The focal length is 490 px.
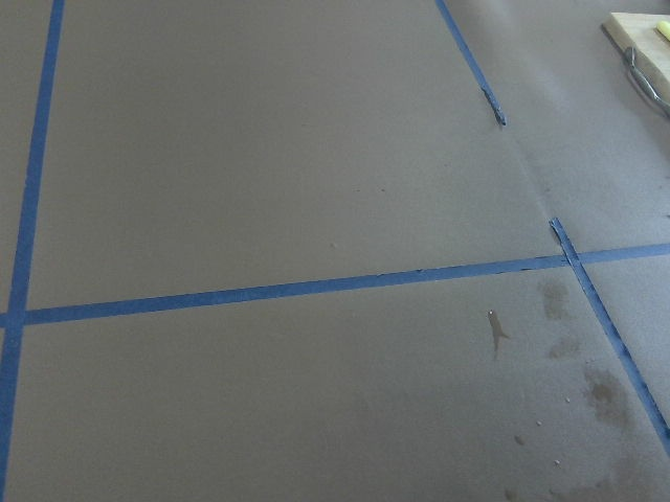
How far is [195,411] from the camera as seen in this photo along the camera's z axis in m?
0.286

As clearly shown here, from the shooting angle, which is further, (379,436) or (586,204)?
(586,204)

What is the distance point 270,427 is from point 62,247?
184mm

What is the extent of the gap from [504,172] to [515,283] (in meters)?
0.116

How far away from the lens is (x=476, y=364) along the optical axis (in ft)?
1.091

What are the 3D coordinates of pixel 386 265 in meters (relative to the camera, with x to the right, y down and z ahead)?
(0.038, 0.008, 0.363)

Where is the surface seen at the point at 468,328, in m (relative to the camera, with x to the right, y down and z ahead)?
(0.094, 0.053, 0.346)

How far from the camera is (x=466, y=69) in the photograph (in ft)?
1.664

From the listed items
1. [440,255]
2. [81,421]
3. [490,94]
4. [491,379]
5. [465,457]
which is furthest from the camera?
[490,94]

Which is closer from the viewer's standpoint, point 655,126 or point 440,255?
point 440,255

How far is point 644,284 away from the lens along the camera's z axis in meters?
0.395

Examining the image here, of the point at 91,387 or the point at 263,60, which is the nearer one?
the point at 91,387

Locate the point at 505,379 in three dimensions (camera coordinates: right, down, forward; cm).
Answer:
(11.5, 8.5, 33.0)

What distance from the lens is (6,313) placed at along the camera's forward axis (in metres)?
0.297

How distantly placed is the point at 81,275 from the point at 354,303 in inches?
7.16

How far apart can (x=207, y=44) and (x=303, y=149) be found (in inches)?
5.97

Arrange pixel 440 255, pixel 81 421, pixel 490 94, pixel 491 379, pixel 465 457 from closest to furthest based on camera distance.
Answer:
pixel 81 421, pixel 465 457, pixel 491 379, pixel 440 255, pixel 490 94

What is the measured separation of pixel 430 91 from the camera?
0.479 meters

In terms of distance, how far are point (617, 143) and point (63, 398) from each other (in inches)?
20.51

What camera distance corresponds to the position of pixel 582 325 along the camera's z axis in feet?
1.193

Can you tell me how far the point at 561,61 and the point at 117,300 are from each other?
1.707ft

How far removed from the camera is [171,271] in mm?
330

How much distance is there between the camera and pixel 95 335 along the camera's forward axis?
0.982 ft
